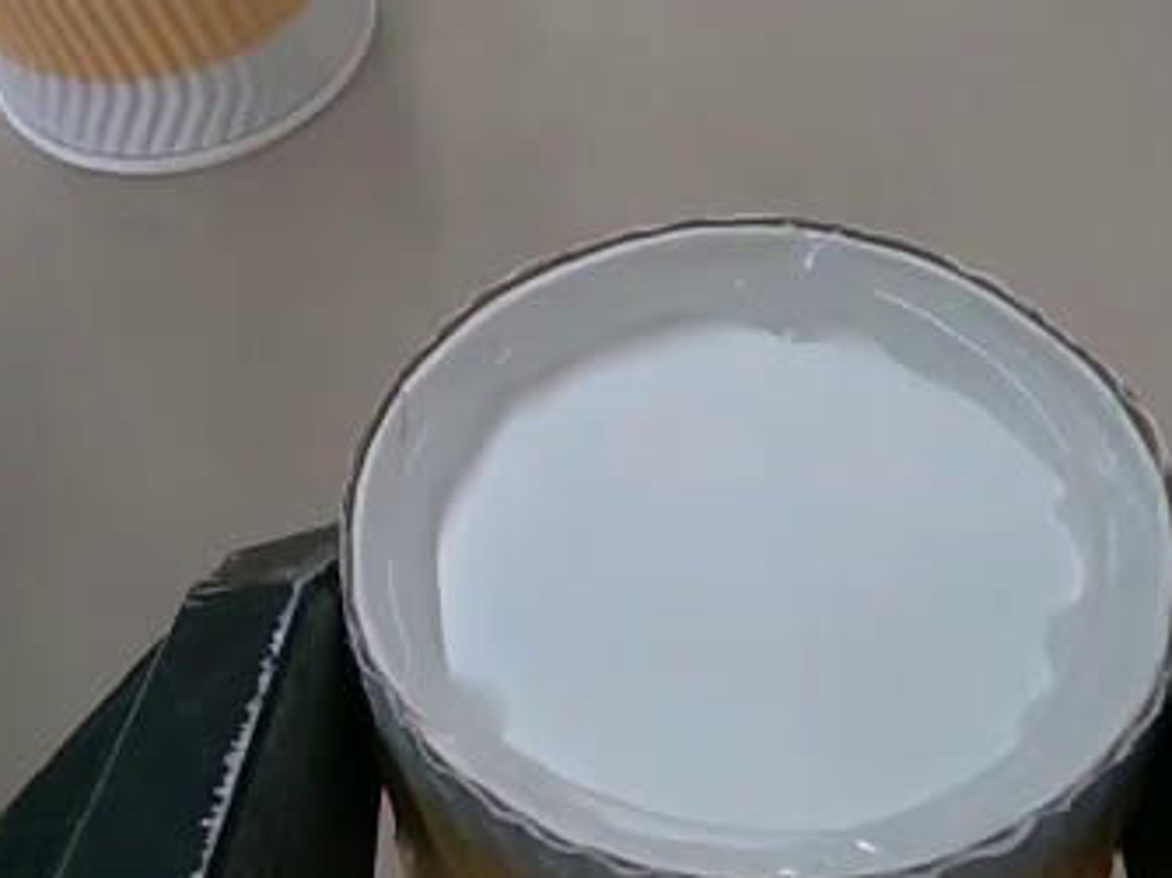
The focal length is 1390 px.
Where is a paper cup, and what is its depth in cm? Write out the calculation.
Location: (764, 564)
Edges: (345, 556), (1125, 803)
Size in pixels = √((1125 - 345)² + (803 - 556)²) = 818 px
Actual size ≈ 4.8 cm
Depth = focal length × actual size / size in pixels = 1390 × 4.8 / 818 = 8.2 cm
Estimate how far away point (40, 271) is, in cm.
23.1
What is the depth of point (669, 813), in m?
0.07
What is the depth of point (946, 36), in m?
0.25
